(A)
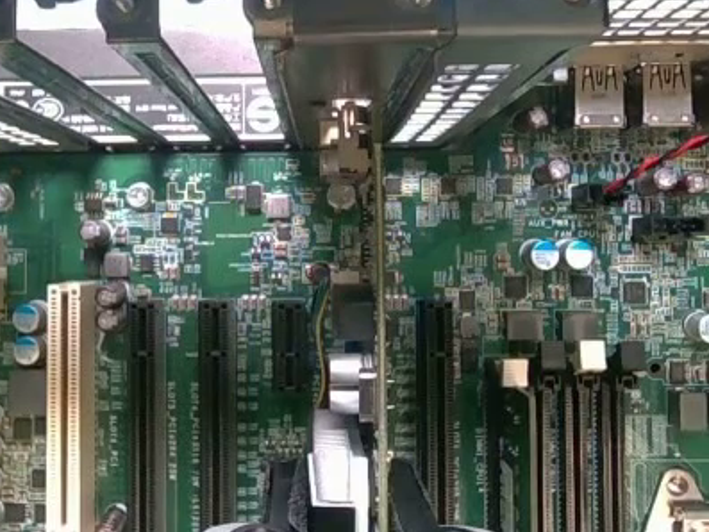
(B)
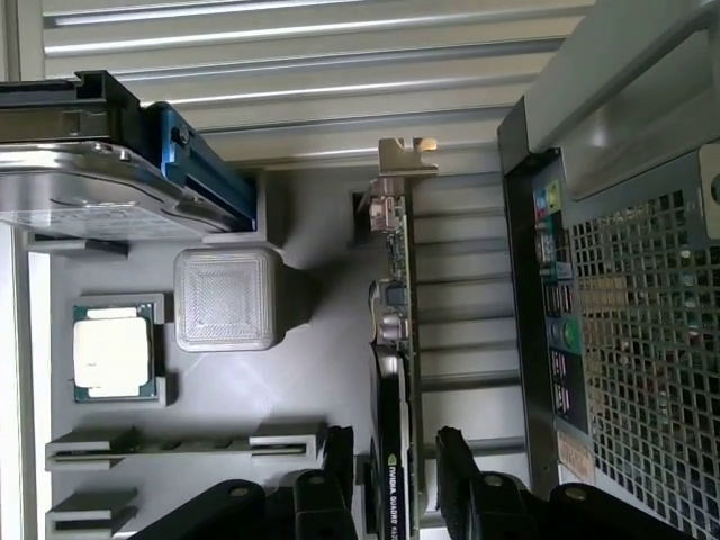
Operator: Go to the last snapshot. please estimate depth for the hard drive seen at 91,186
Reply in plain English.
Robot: It's 13.6 centimeters away.
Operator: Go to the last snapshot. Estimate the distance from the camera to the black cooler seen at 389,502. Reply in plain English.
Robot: Close to 18.1 centimeters.
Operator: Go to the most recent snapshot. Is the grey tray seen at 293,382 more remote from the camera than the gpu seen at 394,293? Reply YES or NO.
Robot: YES.
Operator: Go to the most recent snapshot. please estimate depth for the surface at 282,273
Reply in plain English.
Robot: Its depth is about 13.3 centimeters.
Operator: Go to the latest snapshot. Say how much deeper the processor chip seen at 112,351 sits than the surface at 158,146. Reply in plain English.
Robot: by 11.3 centimeters
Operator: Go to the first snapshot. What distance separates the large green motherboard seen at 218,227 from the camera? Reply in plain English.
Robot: It's roughly 20.3 centimeters from the lens.
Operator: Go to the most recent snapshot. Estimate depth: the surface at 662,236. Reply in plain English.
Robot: I'd estimate 14.3 centimeters.
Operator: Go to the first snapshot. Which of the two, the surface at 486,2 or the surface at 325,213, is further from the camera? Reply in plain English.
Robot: The more distant is the surface at 325,213.
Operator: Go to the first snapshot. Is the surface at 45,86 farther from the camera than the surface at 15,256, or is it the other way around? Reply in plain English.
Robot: It would be the surface at 15,256.
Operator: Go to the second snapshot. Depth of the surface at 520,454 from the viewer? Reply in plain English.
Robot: 25.6 centimeters from the camera.
